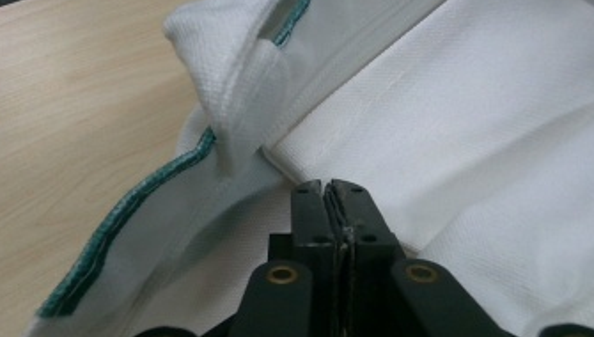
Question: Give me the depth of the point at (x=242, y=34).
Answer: Roughly 4.0 inches from the viewpoint.

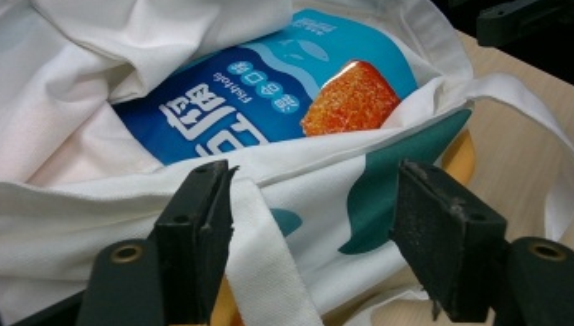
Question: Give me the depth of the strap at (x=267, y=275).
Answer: Roughly 4.8 inches from the viewpoint.

